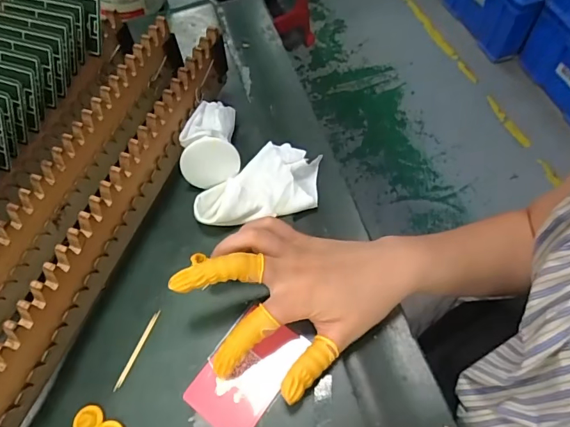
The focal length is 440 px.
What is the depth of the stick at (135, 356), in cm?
33.9
